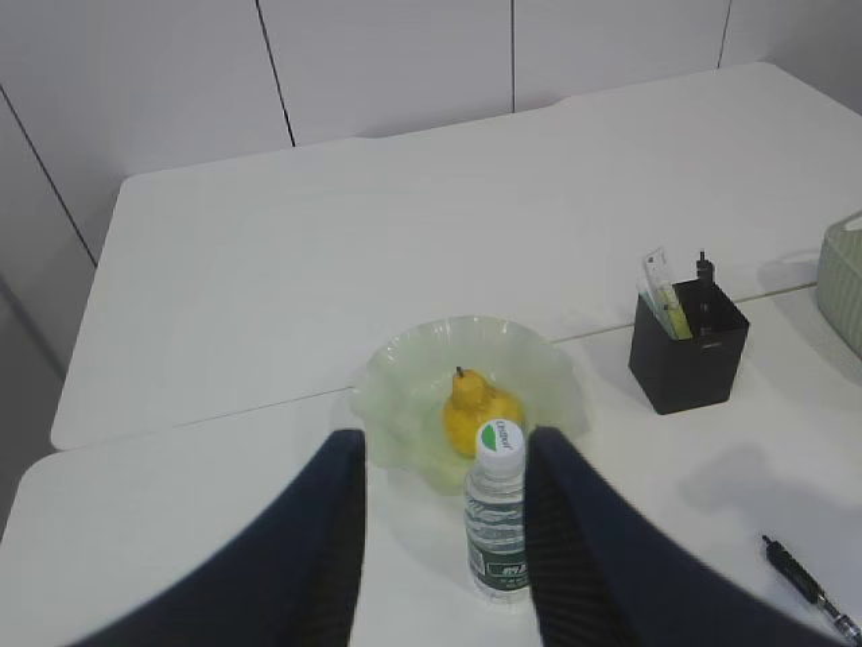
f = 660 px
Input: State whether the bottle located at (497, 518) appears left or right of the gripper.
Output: right
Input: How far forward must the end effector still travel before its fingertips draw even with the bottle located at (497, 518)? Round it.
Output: ~27 centimetres
